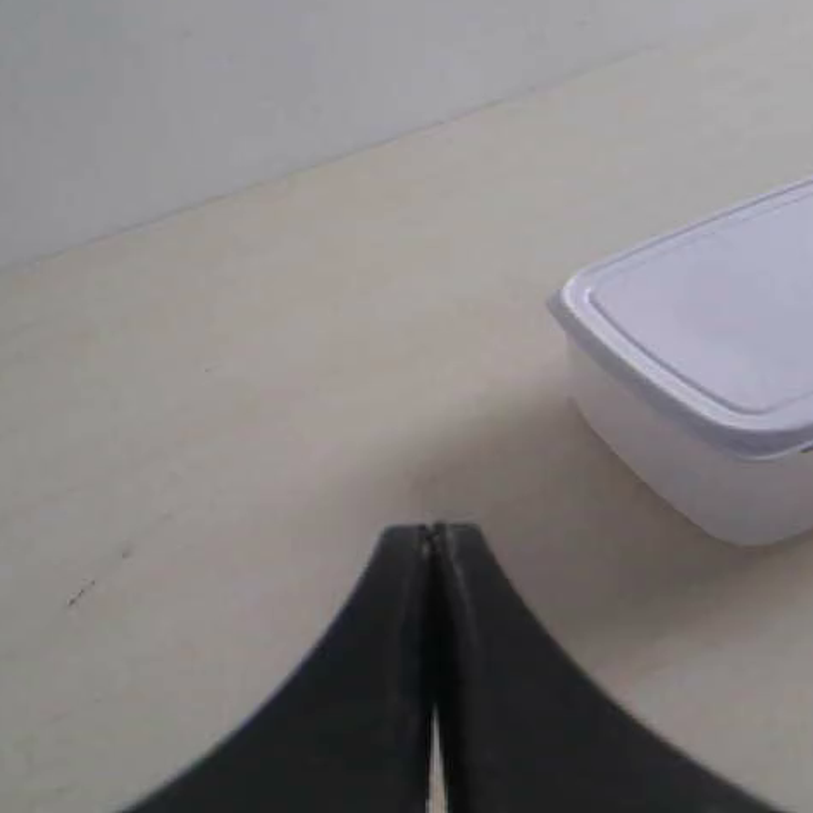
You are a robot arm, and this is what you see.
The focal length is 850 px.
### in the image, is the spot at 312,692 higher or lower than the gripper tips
In the image, the spot at 312,692 appears lower than the gripper tips.

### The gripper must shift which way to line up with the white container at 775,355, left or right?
To grasp the white container at 775,355, the jaws have to slide right.

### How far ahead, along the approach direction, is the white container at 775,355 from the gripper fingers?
The forward distance from the fingertips along the tool axis to the white container at 775,355 is 18.4 centimeters.

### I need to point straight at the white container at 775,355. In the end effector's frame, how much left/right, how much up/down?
In the gripper frame, pointing the fingers straight at the white container at 775,355 calls for a shift of 12.4 centimeters right and 3.3 centimeters down.

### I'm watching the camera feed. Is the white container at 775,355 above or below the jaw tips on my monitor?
The white container at 775,355 appears above the jaw tips in the picture.

